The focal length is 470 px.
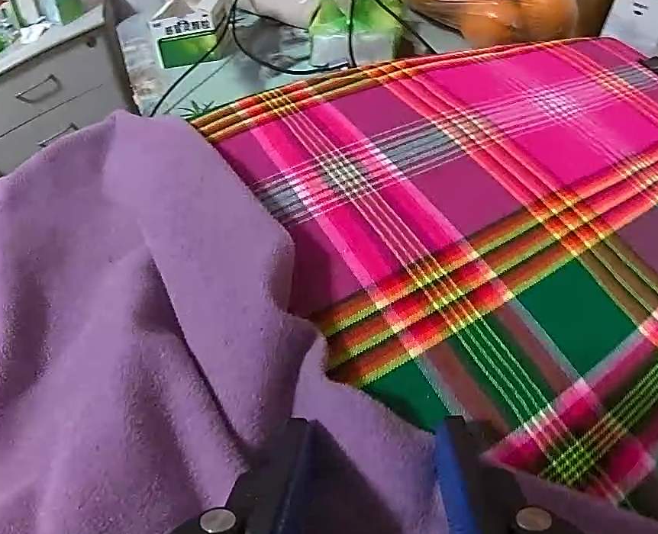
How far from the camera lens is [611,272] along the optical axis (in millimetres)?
157

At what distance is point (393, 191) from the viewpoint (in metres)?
0.190

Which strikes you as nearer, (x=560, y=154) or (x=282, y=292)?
(x=282, y=292)

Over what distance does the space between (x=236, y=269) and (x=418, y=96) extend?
0.149 metres

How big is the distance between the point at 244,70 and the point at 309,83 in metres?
0.330

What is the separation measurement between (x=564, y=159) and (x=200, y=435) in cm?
19.5

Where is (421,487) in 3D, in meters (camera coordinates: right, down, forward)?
(0.022, 0.053, 0.102)

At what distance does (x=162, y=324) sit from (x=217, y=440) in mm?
45

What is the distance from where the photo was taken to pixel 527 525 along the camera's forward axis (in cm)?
6.7

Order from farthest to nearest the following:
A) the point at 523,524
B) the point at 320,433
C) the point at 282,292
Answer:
the point at 282,292 → the point at 320,433 → the point at 523,524

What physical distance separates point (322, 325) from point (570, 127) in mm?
173

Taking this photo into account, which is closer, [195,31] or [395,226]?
[395,226]

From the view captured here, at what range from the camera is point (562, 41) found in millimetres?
293

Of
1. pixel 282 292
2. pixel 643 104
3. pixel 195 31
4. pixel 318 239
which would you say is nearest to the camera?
pixel 282 292

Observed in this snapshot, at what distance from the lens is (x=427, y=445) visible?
4.33 inches

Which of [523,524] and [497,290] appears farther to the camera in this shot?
[497,290]

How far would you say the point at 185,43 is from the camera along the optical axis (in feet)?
1.776

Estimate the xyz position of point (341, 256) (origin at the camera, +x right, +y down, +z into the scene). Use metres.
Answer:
(0.005, -0.004, 0.170)

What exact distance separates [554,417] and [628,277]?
2.79 inches

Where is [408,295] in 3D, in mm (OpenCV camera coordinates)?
(27, 10, 157)

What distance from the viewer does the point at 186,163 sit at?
18.7 centimetres

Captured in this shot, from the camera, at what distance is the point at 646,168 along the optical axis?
19.6 cm

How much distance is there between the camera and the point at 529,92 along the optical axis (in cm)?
24.0
